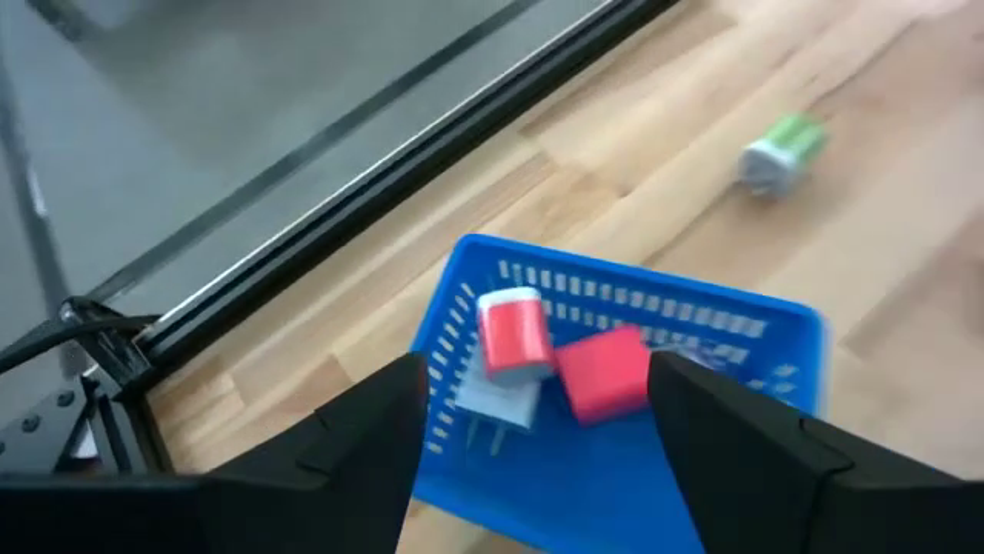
is it lined up with the pink charger block near column 603, row 362 within 2.7 cm or not
Answer yes or no.

no

How far sideways, vertically and forward or back is the blue basket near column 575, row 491 from the tool tip, in centimetres? Round it.

right 3, down 11 and forward 8

